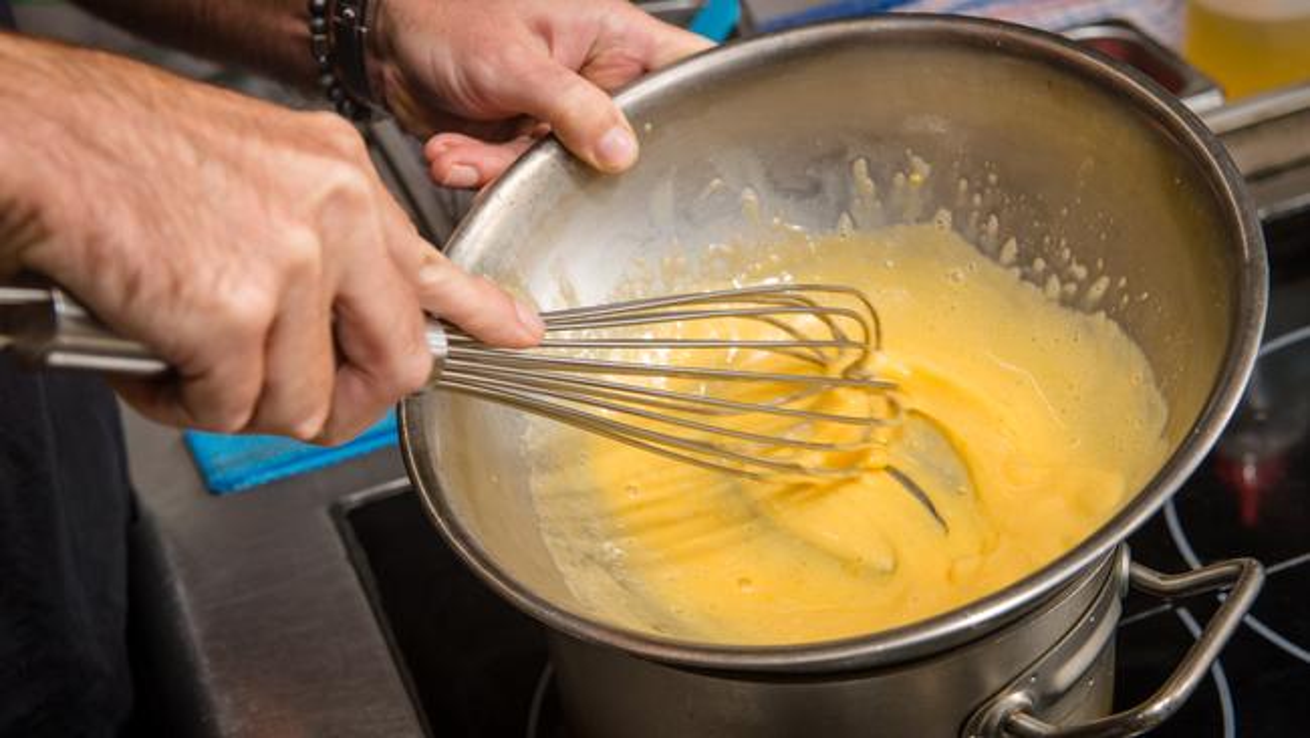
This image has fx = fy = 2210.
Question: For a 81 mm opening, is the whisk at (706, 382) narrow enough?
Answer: Yes.

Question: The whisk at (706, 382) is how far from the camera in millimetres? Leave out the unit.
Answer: 839

